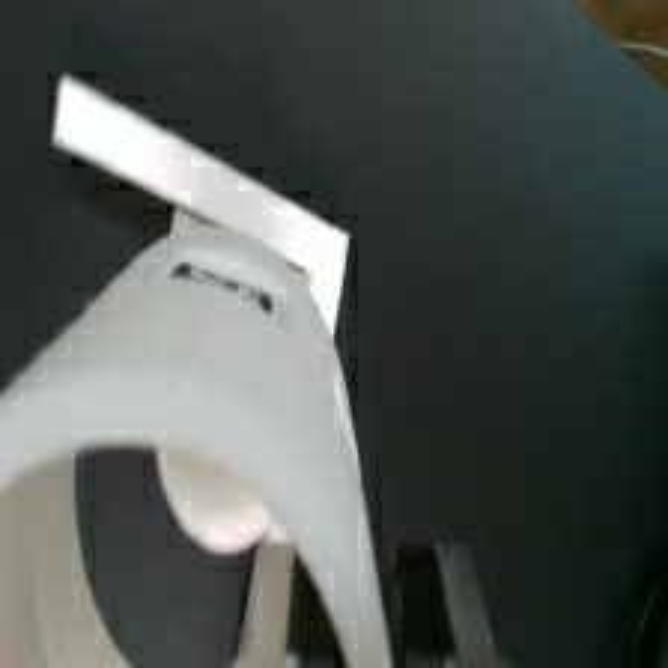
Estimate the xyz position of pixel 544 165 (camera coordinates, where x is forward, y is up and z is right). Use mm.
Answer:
(370, 72, 161)

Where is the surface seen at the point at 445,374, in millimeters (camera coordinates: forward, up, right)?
(361, -20, 82)

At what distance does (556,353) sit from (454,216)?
0.11 m

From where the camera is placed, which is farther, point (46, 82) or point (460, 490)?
point (460, 490)

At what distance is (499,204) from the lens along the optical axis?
0.36 m

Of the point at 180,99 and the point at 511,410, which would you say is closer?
the point at 180,99

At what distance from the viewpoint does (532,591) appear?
396 mm

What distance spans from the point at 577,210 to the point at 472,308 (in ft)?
0.33

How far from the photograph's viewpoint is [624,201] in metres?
0.39

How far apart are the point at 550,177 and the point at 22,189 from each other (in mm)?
367

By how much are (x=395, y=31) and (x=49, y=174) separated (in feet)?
0.75

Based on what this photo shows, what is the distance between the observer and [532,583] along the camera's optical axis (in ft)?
1.30

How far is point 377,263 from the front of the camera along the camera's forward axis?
1.119ft

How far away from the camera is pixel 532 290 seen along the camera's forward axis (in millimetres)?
375

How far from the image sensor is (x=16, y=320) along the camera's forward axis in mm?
286

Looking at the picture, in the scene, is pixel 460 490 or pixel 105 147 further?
pixel 460 490

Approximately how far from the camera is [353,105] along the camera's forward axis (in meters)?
0.33

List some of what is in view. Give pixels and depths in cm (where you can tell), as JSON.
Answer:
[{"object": "shade", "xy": [210, 374]}, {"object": "white strip", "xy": [195, 180], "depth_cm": 27.7}]
